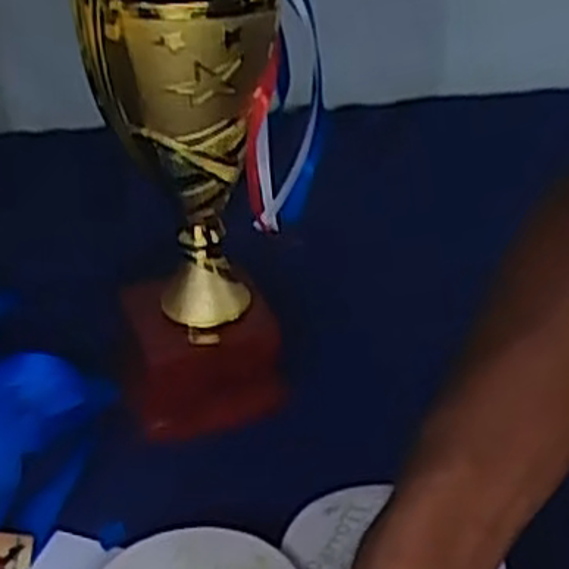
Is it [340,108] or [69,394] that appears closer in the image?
[69,394]

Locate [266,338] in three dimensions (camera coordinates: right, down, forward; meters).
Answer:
(-0.010, 0.031, 0.584)

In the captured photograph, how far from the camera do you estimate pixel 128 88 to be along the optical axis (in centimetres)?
48.2

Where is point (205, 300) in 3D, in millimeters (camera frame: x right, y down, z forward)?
(-45, 9, 569)

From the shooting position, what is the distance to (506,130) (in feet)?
3.13

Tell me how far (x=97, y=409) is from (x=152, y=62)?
222 millimetres

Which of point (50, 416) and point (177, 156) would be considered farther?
point (50, 416)

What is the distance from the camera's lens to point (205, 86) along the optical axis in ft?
1.55

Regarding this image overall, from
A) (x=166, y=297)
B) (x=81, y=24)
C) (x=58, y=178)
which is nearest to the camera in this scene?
(x=81, y=24)

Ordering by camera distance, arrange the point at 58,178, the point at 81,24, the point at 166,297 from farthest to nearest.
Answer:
the point at 58,178 > the point at 166,297 > the point at 81,24

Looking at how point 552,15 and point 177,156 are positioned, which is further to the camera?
point 552,15

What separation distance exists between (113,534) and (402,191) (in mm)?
570

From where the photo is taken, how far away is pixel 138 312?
58.7 centimetres

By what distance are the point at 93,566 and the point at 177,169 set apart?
20.4 cm

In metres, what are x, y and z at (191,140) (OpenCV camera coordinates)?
(-0.046, -0.071, 0.496)

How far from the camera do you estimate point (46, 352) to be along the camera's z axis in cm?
59.2

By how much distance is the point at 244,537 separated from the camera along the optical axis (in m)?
0.50

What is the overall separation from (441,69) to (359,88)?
2.76 inches

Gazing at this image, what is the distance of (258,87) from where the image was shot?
49.9cm

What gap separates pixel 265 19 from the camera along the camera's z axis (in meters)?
0.47

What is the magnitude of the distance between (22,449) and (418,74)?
1.580 feet

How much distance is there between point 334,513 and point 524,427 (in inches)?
7.04

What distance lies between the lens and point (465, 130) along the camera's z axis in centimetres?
95.1
